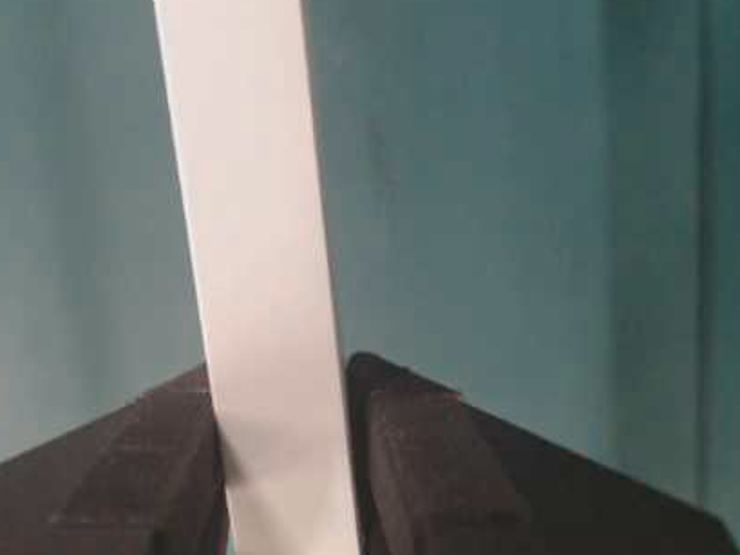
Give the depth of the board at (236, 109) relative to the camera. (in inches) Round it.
approx. 5 inches
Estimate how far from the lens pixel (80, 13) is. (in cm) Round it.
approx. 44 centimetres
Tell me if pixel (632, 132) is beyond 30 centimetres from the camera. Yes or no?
yes
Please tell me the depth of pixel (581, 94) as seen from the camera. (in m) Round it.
approx. 0.46 metres
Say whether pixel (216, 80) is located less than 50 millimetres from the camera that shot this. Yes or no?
no
